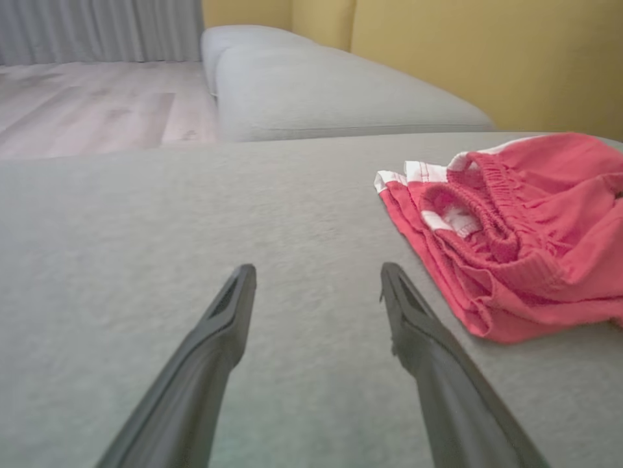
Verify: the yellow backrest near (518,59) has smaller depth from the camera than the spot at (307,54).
Yes
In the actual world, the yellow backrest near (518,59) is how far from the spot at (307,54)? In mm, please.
Around 622 millimeters.
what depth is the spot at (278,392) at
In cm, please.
12.7 centimeters from the camera.
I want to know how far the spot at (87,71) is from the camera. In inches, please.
Roughly 100.5 inches.
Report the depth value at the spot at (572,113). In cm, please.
The camera is 62.5 centimeters from the spot at (572,113).
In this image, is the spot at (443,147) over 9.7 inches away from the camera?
Yes
